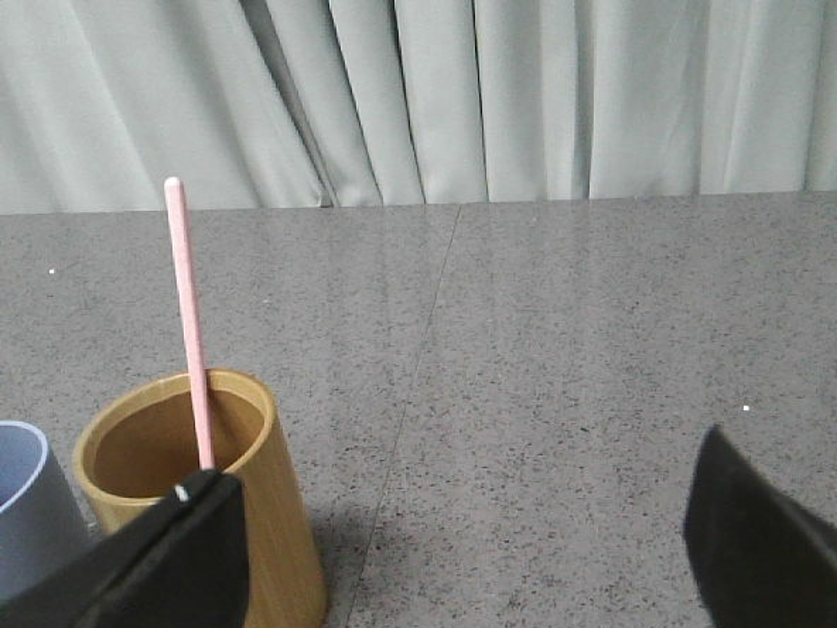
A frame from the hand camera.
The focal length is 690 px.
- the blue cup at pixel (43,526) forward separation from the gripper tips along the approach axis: 16.8 cm
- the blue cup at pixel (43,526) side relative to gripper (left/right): Left
